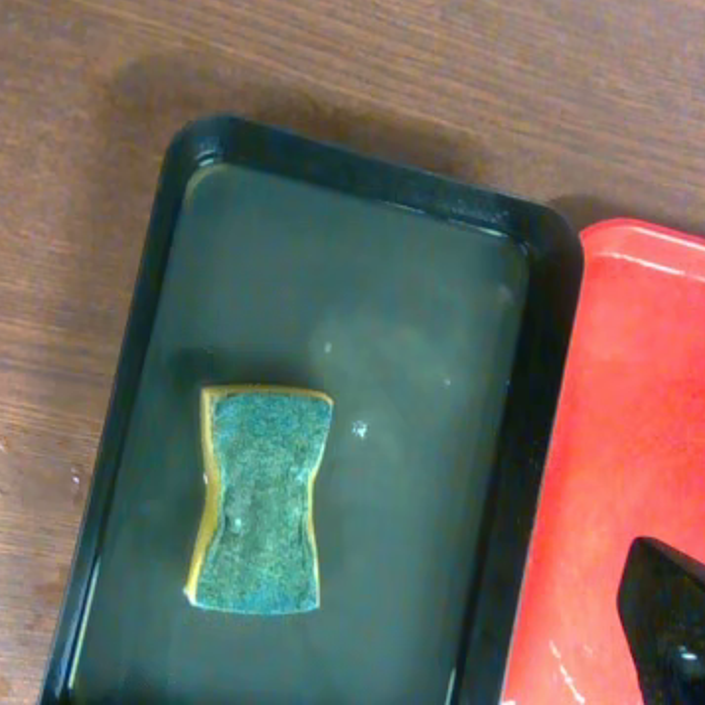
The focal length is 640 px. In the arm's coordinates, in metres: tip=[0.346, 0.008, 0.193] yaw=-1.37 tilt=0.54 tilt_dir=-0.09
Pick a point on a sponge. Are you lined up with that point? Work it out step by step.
Sponge: at (265, 421)
Spot straight below the gripper: (234, 457)
Gap right in the picture ≈ 0.013 m
Gap up in the picture ≈ 0.016 m
Picture right, in the arm's axes = (cos(yaw), sin(yaw)) = (cos(-1.37), sin(-1.37)) = (0.199, -0.980)
Picture up, in the arm's axes = (-sin(yaw), cos(yaw)) = (0.980, 0.199)
Move = gap right * picture right + gap up * picture up = 0.013 * (0.199, -0.980) + 0.016 * (0.980, 0.199) = (0.018, -0.010) m
Target = tip + move = (0.346, 0.008) + (0.018, -0.010) = (0.364, -0.002) m
Length of the move = sqrt(0.018^2 + (-0.010)^2) = 0.021 m
Lined up (within 0.02 m)? 0.021 >= 0.02, so no
